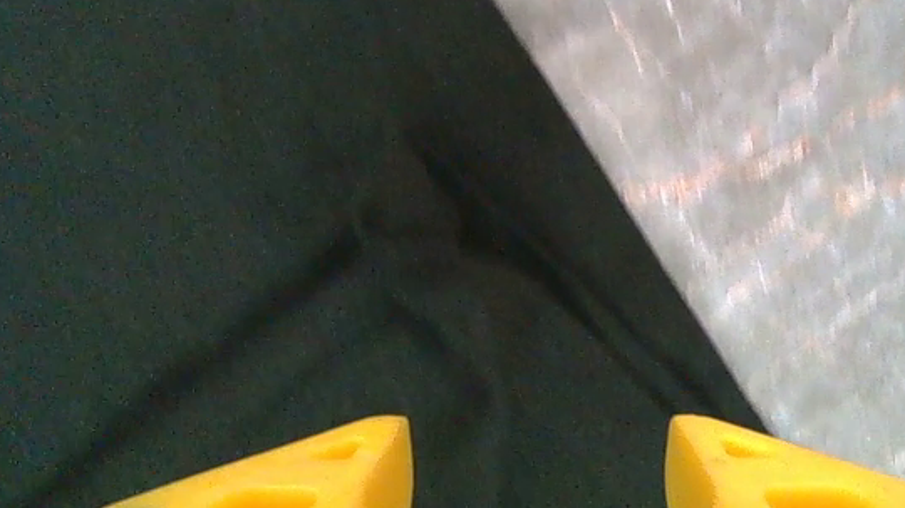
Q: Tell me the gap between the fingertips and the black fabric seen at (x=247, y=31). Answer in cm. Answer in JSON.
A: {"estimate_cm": 10.9}
